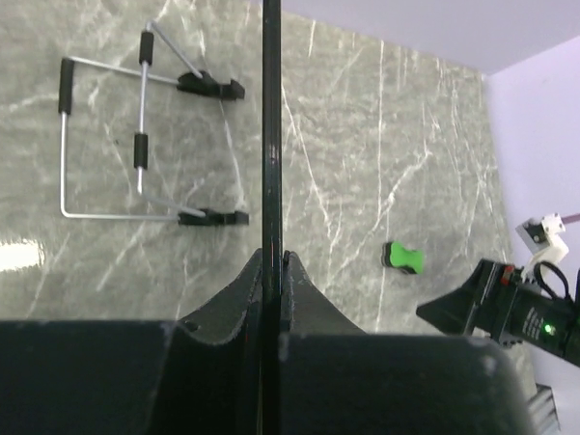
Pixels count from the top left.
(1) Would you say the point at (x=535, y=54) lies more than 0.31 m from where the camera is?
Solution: yes
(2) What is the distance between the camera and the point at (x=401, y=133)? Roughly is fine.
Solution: about 0.63 m
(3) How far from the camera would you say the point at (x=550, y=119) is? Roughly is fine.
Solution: about 0.77 m
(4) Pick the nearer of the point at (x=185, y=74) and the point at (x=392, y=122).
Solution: the point at (x=185, y=74)
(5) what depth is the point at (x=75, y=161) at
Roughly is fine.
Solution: about 0.35 m
